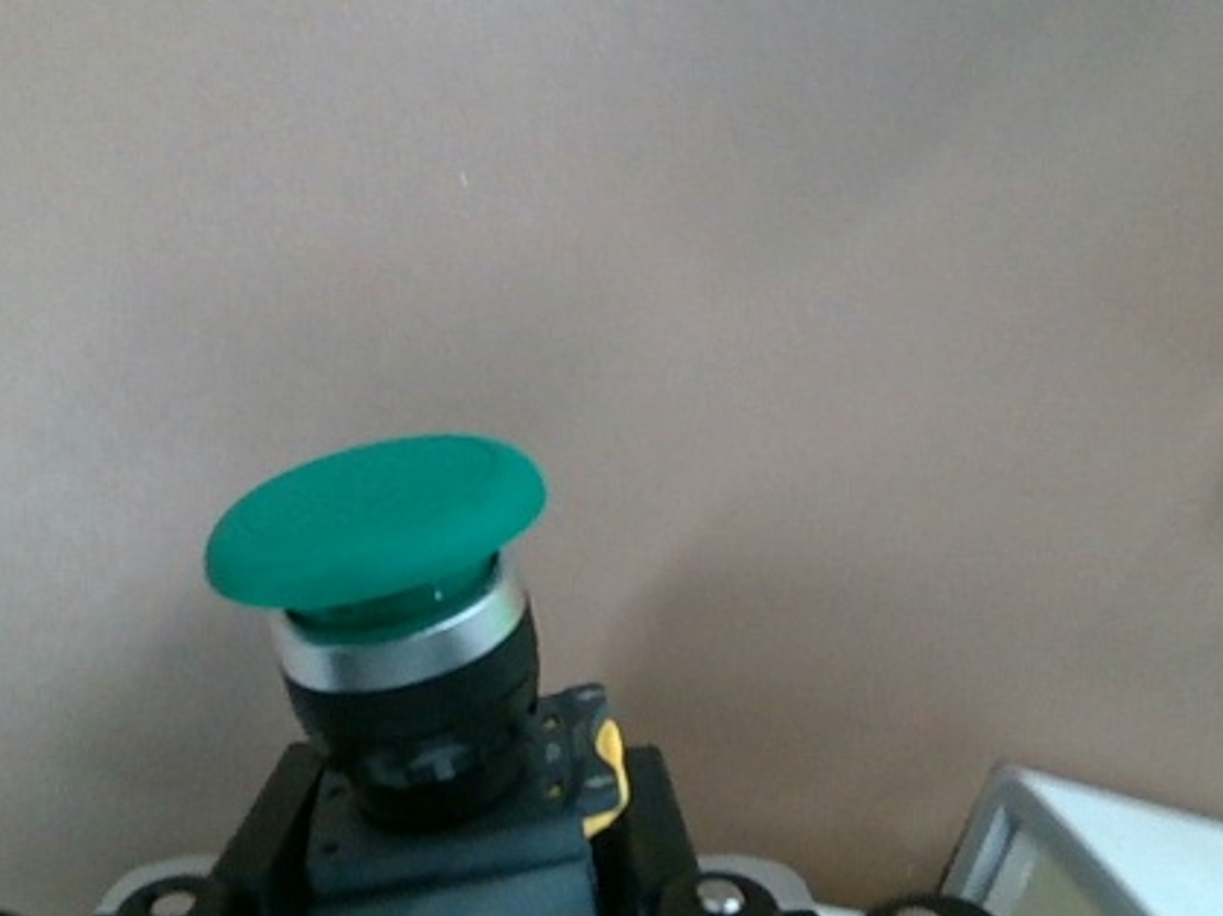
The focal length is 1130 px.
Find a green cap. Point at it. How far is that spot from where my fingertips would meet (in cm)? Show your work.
Where the fingertips would meet: at (473, 800), depth ≈ 16.4 cm
Green cap: at (386, 517), depth ≈ 12.7 cm
Ahead = object depth − fingertip depth = 12.7 − 16.4 = -3.7 cm
Right of the fingertips ≈ -0.7 cm
Down from the fingertips ≈ -4.5 cm
Total distance = √(ahead² + right² + down²) = √((-3.7)² + (-0.7)² + (-4.5)²) = 5.9 cm
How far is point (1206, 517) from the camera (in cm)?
36.2
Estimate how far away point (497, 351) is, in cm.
32.8
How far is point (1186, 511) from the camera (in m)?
0.361
